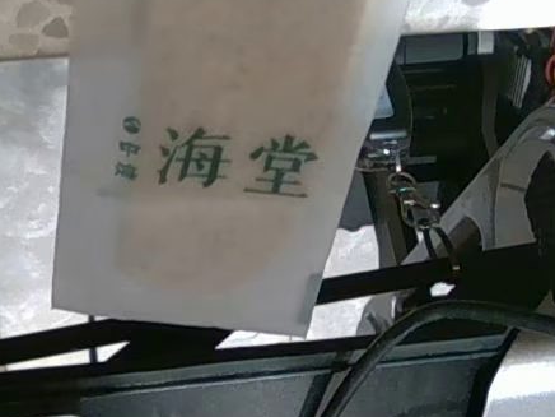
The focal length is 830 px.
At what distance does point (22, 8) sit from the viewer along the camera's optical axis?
9.3cm

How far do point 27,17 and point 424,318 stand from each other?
0.146 m

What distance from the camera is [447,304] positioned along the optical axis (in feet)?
0.730

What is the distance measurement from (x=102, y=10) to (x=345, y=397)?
16.3 centimetres

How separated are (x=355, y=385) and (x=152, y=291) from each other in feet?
0.411

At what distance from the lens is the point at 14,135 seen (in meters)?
1.063

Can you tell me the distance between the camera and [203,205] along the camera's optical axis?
11.1cm

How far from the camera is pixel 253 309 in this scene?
0.122 m

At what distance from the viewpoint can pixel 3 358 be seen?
0.784 feet

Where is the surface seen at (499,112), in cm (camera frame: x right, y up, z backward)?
(22.8, 10.0, -91.1)

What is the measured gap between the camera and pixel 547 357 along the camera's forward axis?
0.817 ft

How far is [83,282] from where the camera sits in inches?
4.55

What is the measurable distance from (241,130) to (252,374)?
0.477ft

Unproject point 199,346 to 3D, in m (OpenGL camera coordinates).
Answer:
(-0.023, -0.040, -0.242)

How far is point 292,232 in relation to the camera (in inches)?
4.56

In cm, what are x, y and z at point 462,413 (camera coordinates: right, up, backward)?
(5.5, -6.3, -26.1)

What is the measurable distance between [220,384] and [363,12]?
0.157 meters
